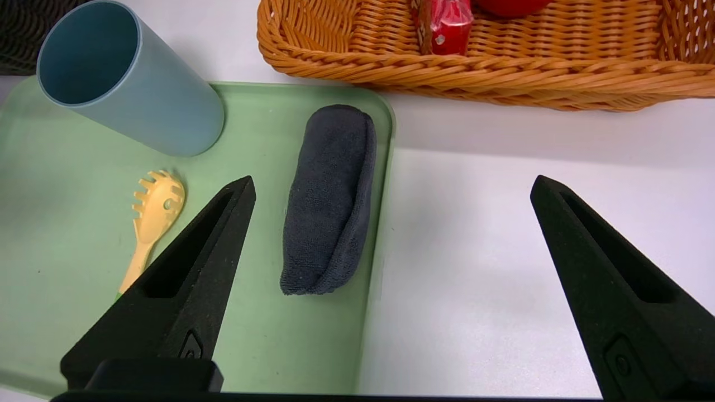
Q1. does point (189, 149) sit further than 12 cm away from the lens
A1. yes

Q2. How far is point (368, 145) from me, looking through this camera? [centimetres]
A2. 24.4

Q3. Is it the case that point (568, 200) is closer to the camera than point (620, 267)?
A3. no

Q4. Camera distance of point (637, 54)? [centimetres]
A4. 25.3

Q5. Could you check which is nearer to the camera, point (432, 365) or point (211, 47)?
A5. point (432, 365)

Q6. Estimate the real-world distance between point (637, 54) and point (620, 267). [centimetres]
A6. 24.2

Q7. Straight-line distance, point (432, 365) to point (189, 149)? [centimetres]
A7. 24.4

